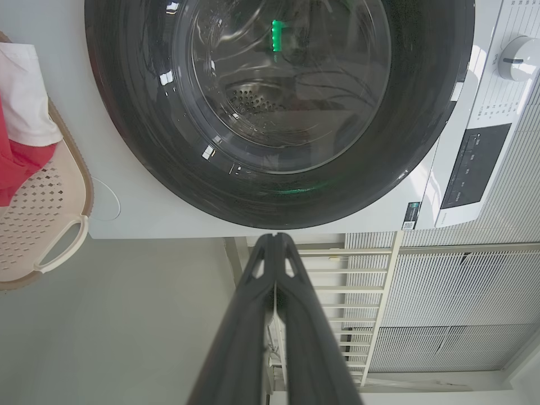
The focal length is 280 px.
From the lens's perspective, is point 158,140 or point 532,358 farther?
point 532,358

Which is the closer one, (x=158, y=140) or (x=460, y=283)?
(x=158, y=140)

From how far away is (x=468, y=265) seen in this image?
64.77 inches

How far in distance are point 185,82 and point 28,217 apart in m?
0.337

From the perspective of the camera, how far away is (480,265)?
5.377ft

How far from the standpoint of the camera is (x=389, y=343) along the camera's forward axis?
2.085 m

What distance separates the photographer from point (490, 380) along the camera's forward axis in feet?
6.937

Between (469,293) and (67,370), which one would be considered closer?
(67,370)

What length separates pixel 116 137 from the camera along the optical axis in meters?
0.458

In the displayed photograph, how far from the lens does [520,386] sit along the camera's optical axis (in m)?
2.022

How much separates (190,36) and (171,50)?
1.44 inches

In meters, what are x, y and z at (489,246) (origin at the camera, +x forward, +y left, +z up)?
(1.558, -1.292, -0.260)

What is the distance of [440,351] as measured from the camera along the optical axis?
2.093m

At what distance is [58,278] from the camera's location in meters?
0.596

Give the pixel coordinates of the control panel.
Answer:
(473,166)

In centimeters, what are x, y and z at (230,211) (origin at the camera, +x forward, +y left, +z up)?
(48.5, 6.8, -1.7)

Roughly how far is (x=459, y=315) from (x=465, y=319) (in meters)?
0.076

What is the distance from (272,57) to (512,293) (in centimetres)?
223.4
